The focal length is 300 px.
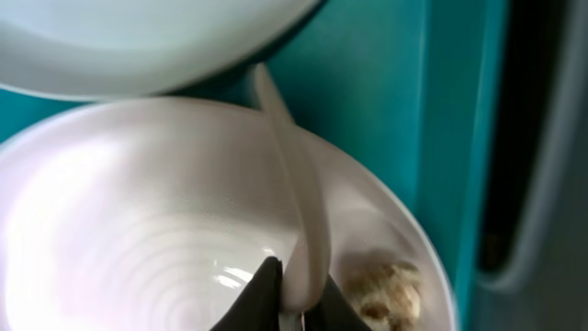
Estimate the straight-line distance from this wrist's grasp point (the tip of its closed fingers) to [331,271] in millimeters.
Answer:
27

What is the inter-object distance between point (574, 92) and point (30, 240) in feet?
0.677

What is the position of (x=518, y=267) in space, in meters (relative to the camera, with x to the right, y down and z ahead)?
(0.090, 0.041, 0.117)

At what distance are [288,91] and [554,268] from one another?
125mm

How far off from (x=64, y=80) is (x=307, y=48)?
0.081 m

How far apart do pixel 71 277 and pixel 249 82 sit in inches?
4.22

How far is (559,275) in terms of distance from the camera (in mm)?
118

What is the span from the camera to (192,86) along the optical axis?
10.7 centimetres

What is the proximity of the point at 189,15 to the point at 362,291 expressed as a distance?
11.5 centimetres

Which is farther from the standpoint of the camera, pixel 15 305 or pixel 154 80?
pixel 15 305

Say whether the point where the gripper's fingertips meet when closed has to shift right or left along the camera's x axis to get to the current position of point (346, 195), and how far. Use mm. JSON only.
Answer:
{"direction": "right", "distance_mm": 21}

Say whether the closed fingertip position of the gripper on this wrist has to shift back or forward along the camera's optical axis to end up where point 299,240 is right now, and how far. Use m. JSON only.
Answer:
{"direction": "forward", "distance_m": 0.021}

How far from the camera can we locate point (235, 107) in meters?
0.103

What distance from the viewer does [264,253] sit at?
4.64 inches

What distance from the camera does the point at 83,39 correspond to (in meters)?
0.101

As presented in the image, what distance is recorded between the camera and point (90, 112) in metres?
0.099

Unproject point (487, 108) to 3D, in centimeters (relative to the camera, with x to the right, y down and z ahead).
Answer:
(6.3, -1.8, 9.5)

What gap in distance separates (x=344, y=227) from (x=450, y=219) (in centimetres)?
3.7

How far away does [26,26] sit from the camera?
101mm

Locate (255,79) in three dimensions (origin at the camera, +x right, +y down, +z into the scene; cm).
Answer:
(-1.3, -3.0, 10.7)

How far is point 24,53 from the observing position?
0.099m

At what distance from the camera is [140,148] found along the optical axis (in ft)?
0.347

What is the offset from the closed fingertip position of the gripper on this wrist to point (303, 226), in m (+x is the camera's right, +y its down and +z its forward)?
(0.005, -0.011, 0.020)
